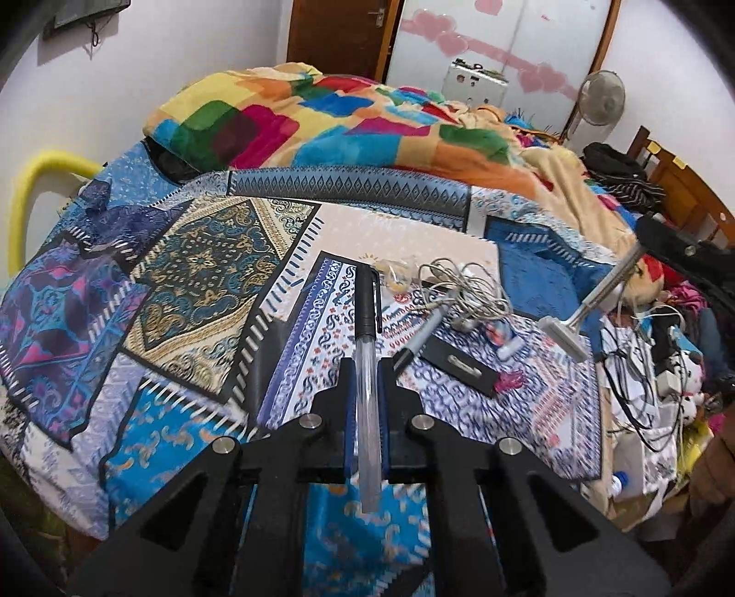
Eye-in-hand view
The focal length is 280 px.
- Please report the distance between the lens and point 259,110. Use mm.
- 417 millimeters
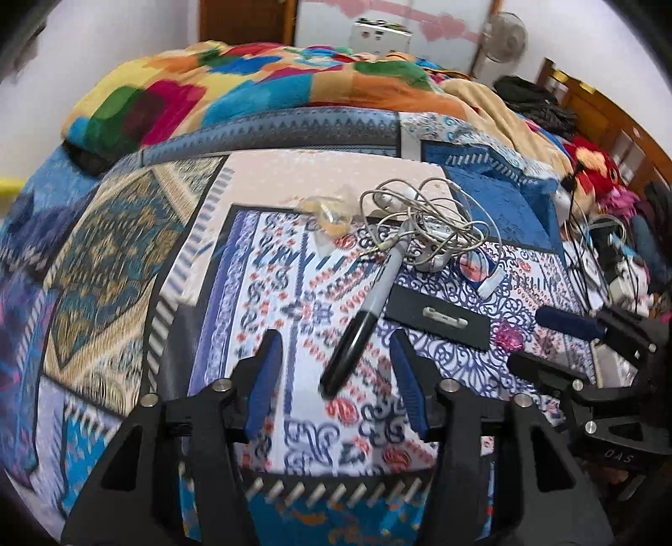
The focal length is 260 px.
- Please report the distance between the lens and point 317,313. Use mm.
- 134 millimeters
